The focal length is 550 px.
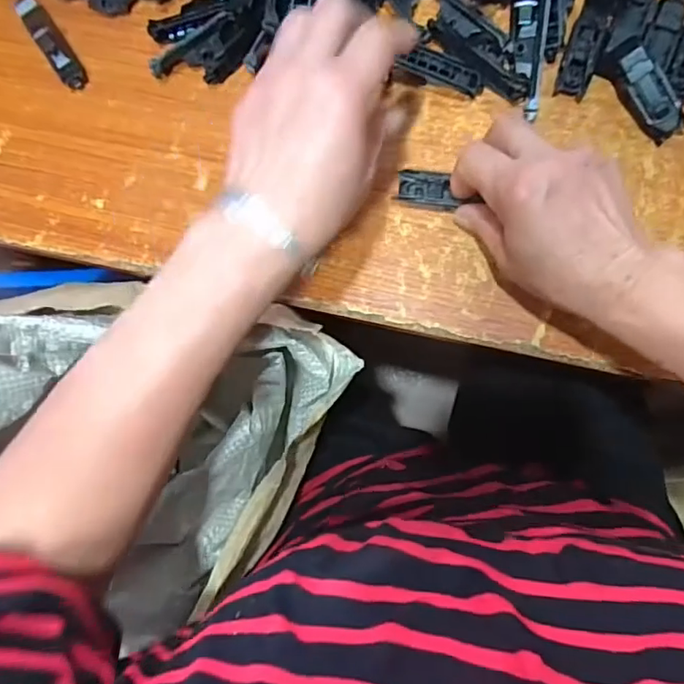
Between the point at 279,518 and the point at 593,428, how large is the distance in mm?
266

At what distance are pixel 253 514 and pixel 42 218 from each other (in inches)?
10.51

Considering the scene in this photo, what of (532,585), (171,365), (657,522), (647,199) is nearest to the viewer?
(532,585)

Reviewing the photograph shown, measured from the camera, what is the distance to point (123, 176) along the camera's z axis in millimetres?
419

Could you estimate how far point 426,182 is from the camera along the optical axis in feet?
1.246

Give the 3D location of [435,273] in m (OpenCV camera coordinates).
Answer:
(0.065, -0.046, 0.384)

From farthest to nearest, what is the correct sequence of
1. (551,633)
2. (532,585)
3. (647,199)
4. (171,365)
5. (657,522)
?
(657,522), (647,199), (171,365), (532,585), (551,633)

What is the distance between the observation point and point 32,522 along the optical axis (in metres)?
0.248

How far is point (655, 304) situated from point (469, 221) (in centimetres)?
12.7

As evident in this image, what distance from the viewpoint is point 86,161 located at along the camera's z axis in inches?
16.60

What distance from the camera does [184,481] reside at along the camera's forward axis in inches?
15.39

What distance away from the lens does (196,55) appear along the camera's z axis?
0.406 metres

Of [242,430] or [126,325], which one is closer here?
[126,325]

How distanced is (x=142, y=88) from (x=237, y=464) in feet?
0.934

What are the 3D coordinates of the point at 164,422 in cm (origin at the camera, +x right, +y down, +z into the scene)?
(-8.7, 4.0, 27.5)

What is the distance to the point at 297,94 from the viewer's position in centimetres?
27.5

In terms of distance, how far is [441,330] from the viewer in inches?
15.01

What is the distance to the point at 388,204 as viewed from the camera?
393mm

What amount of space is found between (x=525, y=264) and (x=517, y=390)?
19.3 centimetres

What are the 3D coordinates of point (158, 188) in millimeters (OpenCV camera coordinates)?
(-132, -111, 413)

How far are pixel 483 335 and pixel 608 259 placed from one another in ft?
0.345

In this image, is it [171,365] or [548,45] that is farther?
[548,45]

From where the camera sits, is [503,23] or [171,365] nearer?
[171,365]
